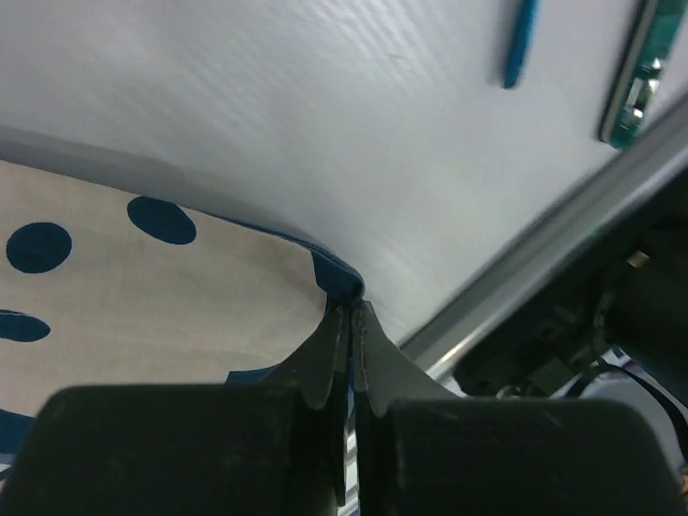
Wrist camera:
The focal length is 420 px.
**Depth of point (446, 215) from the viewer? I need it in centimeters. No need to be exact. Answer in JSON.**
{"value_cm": 15}

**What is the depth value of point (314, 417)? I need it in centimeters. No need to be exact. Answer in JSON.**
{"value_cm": 4}

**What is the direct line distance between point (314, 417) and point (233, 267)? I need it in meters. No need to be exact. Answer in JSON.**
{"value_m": 0.10}

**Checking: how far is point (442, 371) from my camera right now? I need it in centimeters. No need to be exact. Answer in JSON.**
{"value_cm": 20}

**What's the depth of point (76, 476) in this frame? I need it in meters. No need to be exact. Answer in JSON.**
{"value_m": 0.03}

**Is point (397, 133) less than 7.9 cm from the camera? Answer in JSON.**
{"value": false}

